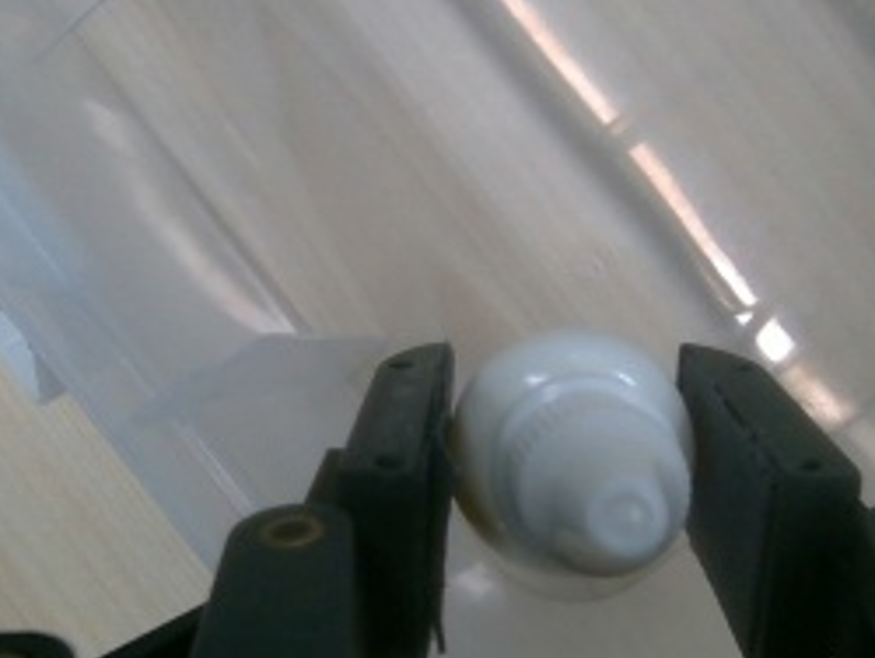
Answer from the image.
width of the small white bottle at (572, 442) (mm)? For the small white bottle at (572, 442), the width is 28 mm.
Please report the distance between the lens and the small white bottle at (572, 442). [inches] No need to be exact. The small white bottle at (572, 442) lies at roughly 3 in from the camera.
